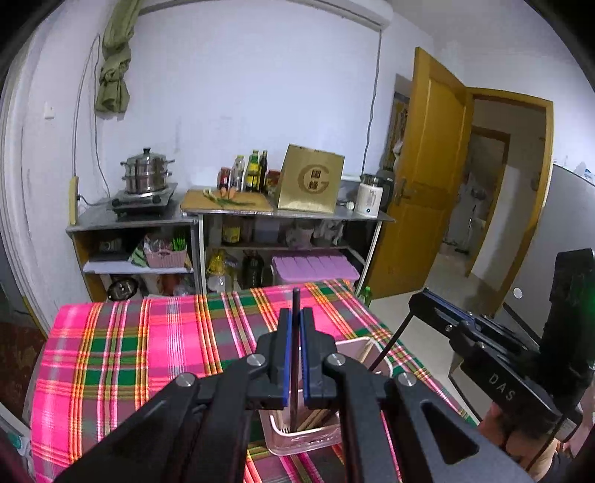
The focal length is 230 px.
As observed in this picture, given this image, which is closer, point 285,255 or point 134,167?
point 134,167

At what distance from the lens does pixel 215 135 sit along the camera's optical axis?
3.887 feet

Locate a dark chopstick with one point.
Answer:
(295, 357)

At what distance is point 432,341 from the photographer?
1378 mm

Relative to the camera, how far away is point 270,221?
142.5cm

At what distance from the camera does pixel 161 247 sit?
3.175ft

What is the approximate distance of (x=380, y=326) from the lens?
491 millimetres

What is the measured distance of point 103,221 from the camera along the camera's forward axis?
78.8 cm

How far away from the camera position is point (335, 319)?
50.0 centimetres

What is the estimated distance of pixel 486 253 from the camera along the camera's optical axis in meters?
2.144

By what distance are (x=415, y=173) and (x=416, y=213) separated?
0.995ft

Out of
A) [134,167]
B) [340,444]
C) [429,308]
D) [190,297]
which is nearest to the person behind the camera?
[429,308]

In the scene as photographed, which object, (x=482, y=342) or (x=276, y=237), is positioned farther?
(x=276, y=237)

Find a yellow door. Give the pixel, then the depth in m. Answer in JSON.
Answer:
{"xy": [420, 178], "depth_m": 1.327}

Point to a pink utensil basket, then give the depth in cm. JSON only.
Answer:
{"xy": [309, 438], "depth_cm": 20.5}

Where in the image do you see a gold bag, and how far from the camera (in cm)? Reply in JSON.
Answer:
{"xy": [311, 180], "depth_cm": 104.4}

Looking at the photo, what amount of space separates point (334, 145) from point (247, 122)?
60.6 centimetres

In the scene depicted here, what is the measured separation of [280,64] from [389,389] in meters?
1.590

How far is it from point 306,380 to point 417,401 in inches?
1.53

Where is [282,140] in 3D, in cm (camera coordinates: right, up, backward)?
(-7.8, 72.4, -132.4)

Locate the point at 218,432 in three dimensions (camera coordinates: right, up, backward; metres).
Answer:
(-0.020, -0.048, -0.045)

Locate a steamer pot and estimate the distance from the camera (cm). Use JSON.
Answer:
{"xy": [147, 175], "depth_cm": 89.5}
